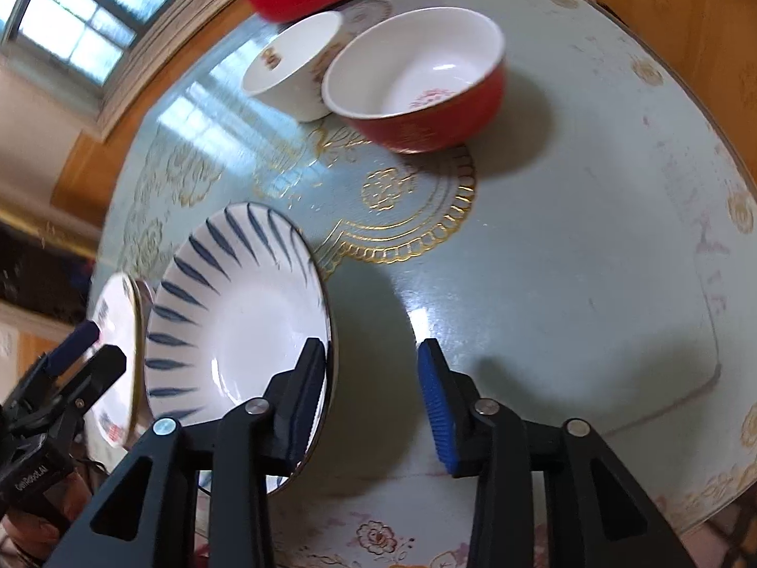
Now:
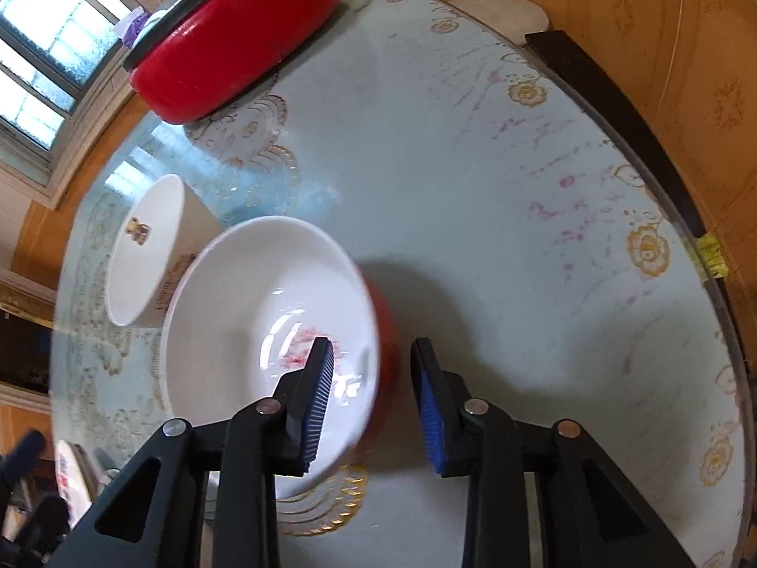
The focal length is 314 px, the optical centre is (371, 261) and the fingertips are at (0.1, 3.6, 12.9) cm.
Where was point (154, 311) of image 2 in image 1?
[307, 78]
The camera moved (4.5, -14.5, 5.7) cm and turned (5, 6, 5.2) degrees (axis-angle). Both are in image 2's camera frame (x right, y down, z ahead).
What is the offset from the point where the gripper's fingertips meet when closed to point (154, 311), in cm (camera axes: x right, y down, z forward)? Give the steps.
Match in image 1: (307, 78)
Lens distortion: too large to triangulate
Depth by eye ~ 15.7 cm
Right of the camera ~ -13.3 cm
Down from the camera ~ 3.1 cm
Offset = (right, down, depth) - fingertips = (-13.3, 3.1, 15.7) - (0.1, 3.6, 12.9) = (-13.4, -0.5, 2.8) cm
If I closed now, would that point be between the fingertips? no
